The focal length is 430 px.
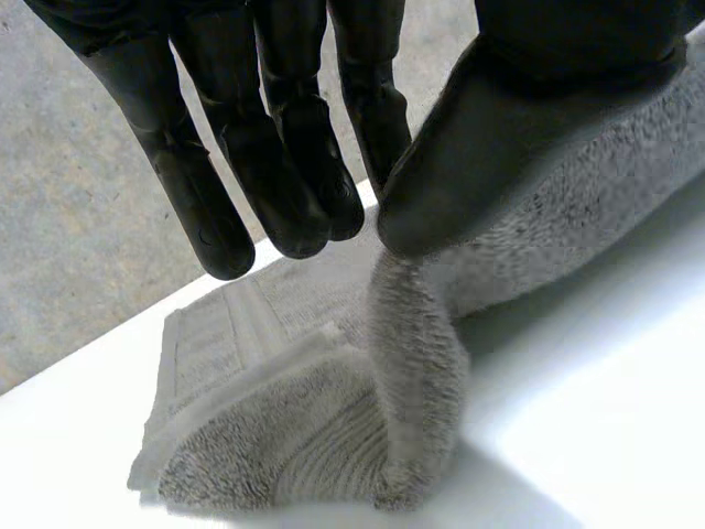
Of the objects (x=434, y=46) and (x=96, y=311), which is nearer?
(x=96, y=311)

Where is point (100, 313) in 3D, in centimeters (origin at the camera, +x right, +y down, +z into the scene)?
(-34.5, 6.2, 58.6)

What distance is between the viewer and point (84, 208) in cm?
56.1

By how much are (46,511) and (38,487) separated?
42 mm

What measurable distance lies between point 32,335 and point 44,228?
0.458ft

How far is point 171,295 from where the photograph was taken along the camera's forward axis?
2.031ft

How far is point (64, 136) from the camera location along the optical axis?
54.1 cm

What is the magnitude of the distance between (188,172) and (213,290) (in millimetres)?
445

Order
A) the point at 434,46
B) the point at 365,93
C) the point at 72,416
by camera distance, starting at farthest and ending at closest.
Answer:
the point at 434,46, the point at 72,416, the point at 365,93

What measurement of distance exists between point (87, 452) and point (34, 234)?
0.341 metres

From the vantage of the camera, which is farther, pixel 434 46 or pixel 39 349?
pixel 434 46

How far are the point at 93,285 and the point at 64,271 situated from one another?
38 millimetres

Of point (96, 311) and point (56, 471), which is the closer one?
point (56, 471)

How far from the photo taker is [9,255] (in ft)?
1.745

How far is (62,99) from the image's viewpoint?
535 mm

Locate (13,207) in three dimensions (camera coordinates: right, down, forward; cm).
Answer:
(-41.9, -7.5, 52.8)

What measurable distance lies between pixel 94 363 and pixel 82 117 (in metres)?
0.310

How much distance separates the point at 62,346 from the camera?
570 millimetres

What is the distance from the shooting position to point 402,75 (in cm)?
74.9

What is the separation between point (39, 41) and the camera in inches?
20.37

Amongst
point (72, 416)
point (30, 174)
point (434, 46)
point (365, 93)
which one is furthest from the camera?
point (434, 46)

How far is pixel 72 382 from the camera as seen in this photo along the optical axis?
1.570ft

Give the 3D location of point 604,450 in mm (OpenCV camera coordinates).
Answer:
(99, 72, 169)
